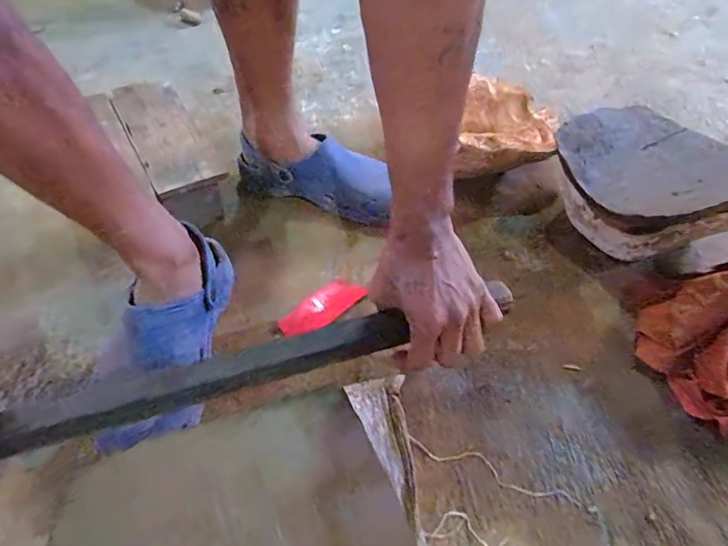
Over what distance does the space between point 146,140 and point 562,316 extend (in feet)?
1.965

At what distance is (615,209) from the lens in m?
0.551

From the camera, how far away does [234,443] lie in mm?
387

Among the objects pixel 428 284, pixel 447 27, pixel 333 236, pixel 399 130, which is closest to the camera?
pixel 447 27

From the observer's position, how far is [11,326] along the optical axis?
0.597m

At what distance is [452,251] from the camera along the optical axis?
420 mm

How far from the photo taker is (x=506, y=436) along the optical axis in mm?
486

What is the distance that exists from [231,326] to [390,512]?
29.5 cm

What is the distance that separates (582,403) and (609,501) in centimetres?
9.7

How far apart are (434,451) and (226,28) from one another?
50.2 cm

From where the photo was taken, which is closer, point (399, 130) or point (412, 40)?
point (412, 40)

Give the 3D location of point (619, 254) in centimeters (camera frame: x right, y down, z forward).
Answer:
(33.3, -2.5, 59.5)

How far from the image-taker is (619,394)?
0.501 meters

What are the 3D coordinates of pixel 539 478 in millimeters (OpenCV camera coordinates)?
(172, 200, 458)

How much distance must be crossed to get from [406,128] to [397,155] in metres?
0.024

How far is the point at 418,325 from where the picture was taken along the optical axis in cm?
41.0

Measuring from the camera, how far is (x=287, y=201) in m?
0.702

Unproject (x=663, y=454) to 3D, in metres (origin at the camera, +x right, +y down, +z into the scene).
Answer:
(0.301, 0.182, 0.461)

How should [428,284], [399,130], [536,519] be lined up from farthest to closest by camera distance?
[536,519] → [428,284] → [399,130]

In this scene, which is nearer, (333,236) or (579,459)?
(579,459)

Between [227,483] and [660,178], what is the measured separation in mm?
607

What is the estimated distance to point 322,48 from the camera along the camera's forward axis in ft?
3.323

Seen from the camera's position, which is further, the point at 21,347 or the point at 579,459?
the point at 21,347
